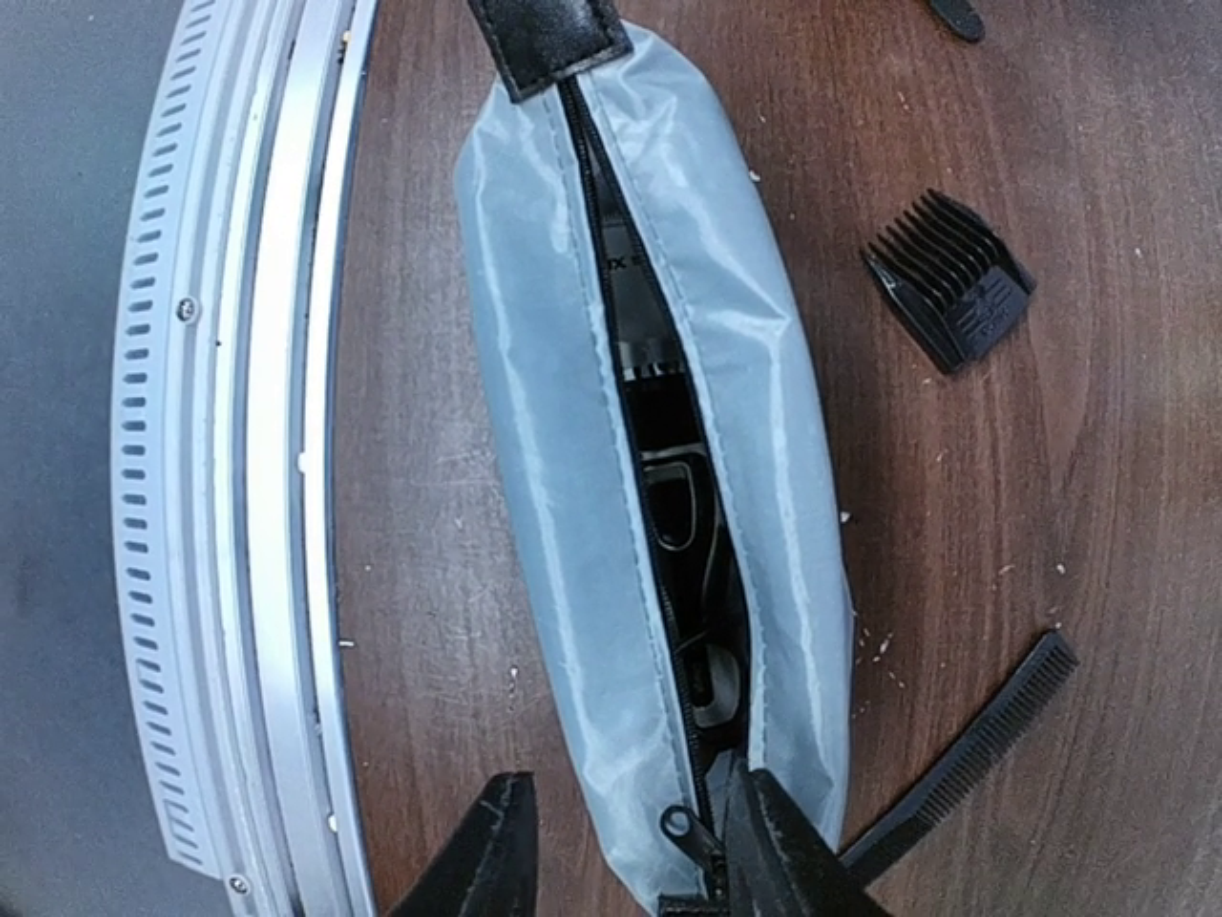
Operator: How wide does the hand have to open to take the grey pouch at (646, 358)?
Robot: around 6.4 cm
